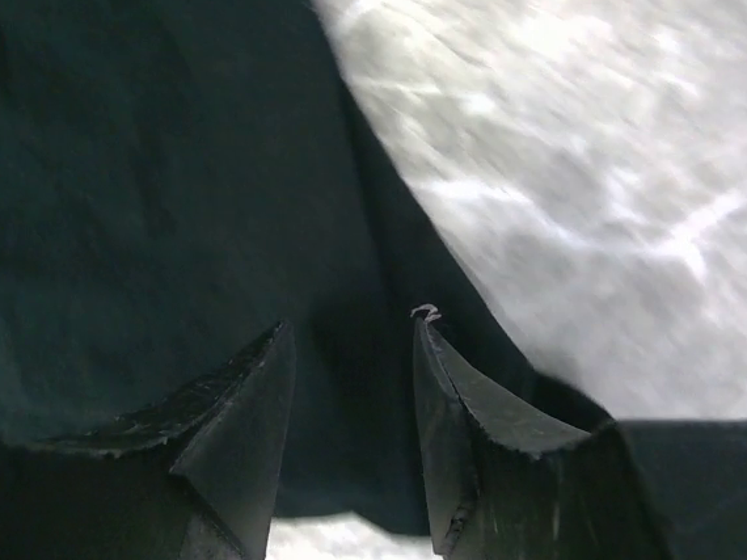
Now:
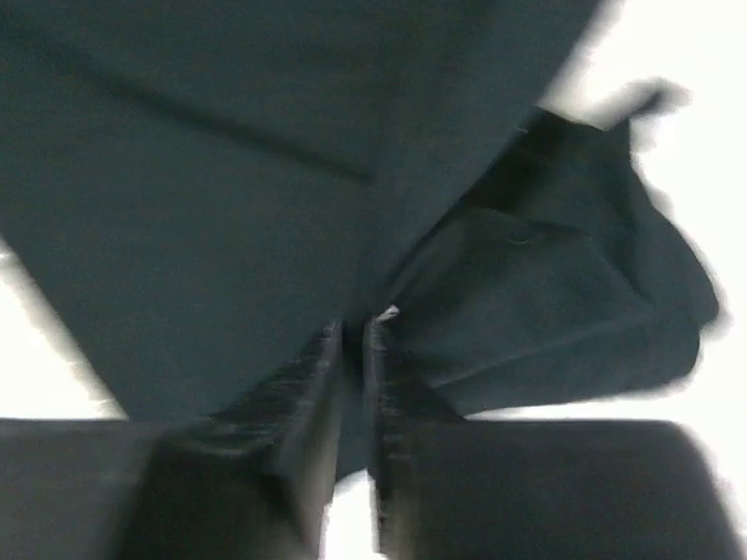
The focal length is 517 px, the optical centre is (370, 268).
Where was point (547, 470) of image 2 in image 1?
on the gripper
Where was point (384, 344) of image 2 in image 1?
on the gripper
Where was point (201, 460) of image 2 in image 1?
on the gripper
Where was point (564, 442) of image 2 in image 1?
on the gripper
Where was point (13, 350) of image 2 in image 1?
out of view
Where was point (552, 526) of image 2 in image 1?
on the gripper
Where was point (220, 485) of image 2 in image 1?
on the gripper
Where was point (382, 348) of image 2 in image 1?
on the gripper
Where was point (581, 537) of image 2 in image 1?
on the gripper
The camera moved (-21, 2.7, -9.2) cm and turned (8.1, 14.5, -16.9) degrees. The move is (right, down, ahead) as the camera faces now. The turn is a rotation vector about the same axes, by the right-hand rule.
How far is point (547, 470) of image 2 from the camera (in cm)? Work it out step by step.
In image 1: it moves with the camera, so can't triangulate
Depth ≈ 3.2 cm
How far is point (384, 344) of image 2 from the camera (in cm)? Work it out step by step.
In image 1: it moves with the camera, so can't triangulate
Depth ≈ 12.2 cm
